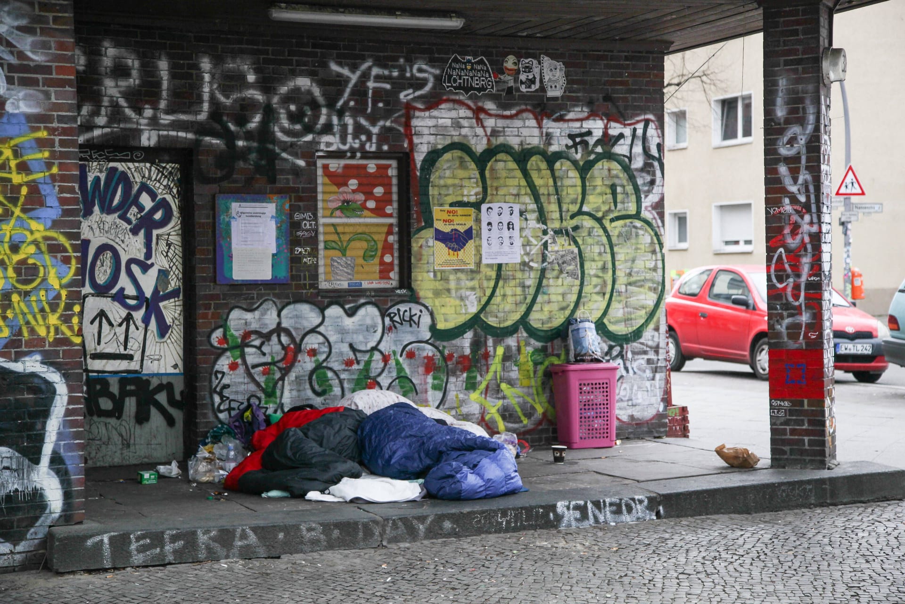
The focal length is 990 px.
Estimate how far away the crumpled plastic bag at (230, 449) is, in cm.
813.3
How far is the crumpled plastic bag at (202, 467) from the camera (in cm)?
785.9
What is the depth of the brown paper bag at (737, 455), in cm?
803.9
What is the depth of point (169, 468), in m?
8.094
